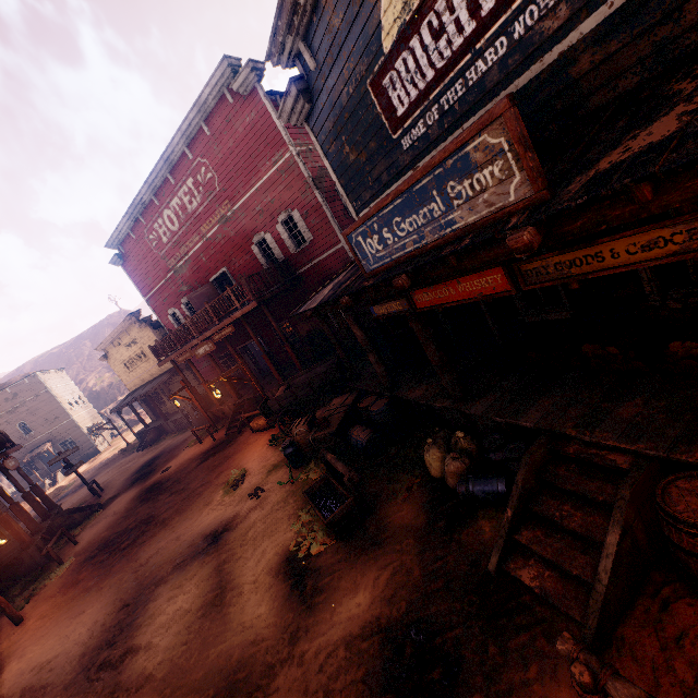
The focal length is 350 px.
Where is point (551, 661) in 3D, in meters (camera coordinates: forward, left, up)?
(3.38, -1.96, -3.03)

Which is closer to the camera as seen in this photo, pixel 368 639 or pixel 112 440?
pixel 368 639

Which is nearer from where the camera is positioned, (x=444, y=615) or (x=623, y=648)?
(x=623, y=648)

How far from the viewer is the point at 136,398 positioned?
1042 inches

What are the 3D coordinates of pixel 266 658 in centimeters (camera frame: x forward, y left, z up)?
(505, 119, -447)

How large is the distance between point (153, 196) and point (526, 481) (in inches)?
835

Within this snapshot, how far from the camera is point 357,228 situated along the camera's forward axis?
18.3 ft

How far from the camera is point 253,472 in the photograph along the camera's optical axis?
1141 cm

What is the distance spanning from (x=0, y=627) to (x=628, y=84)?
19.6 m

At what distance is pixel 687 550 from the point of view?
2.98 meters

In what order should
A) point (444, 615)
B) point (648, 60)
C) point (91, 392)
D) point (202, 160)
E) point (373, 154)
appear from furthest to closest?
point (91, 392) > point (202, 160) > point (373, 154) > point (444, 615) > point (648, 60)

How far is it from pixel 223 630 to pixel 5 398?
45.9 m

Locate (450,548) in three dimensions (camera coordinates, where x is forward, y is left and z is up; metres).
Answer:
(5.07, -1.48, -2.89)

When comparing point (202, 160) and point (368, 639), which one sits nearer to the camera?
point (368, 639)

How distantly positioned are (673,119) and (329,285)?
7.47m

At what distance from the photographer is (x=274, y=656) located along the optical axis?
5.02 metres

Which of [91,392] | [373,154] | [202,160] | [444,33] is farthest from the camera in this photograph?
[91,392]

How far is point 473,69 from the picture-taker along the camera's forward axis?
4805 millimetres

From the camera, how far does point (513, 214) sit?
331cm

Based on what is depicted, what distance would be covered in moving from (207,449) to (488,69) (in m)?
17.4

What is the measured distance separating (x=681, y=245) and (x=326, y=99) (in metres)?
7.34

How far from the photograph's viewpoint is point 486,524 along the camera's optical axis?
16.7ft

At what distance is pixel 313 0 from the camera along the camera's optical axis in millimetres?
6203
